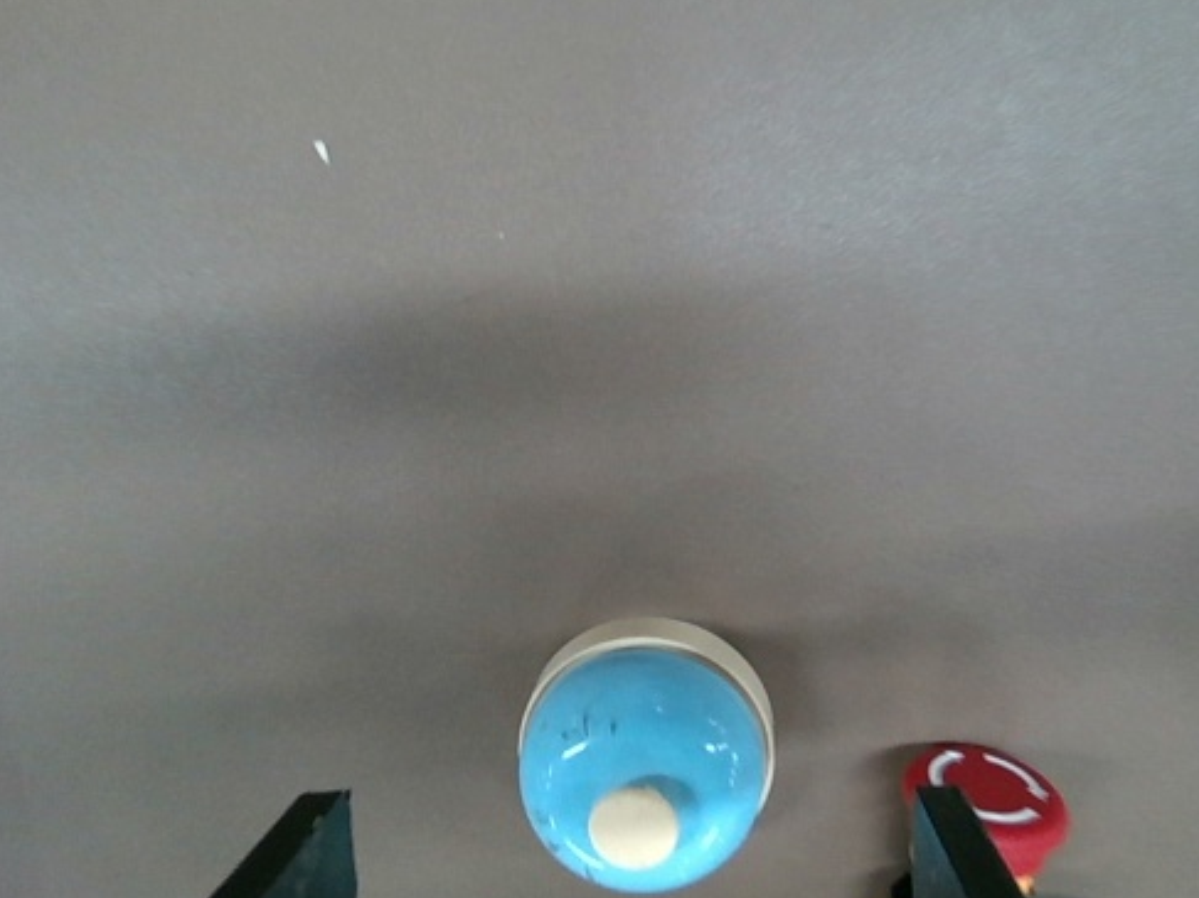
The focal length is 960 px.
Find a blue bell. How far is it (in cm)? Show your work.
Pixel: (643, 754)
Endpoints: (646, 618), (646, 891)
Size in pixels = 891 − 618 = 273 px
Real size ≈ 6.2 cm
Distance from the camera = focal length × real size / size in pixels = 960 × 6.2 / 273 = 21.8 cm
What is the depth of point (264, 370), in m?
0.232
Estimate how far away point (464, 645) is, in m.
0.245
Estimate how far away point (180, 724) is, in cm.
25.3
